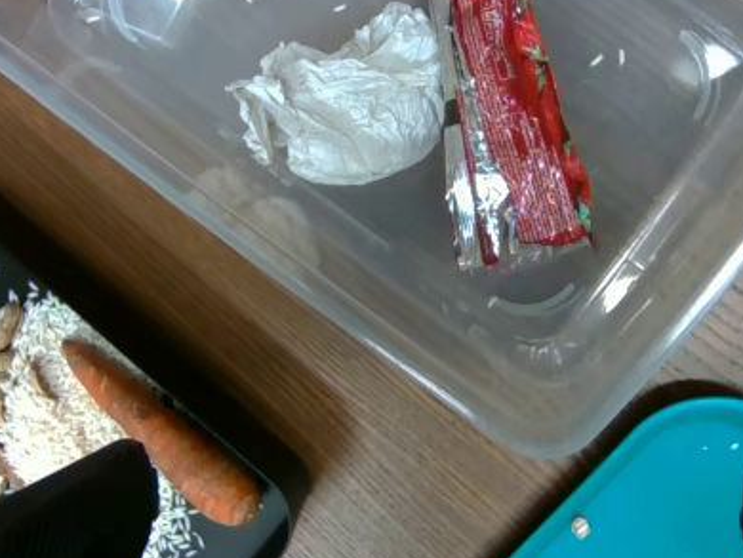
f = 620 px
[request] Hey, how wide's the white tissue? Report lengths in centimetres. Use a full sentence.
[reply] For the white tissue, the width is 5.4cm.
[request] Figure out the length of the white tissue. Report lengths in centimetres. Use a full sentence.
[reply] Judging from the image, the white tissue is about 8.6cm long.
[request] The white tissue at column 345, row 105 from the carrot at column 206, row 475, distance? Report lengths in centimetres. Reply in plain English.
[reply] Straight-line distance, the white tissue at column 345, row 105 to the carrot at column 206, row 475: 18.4cm.
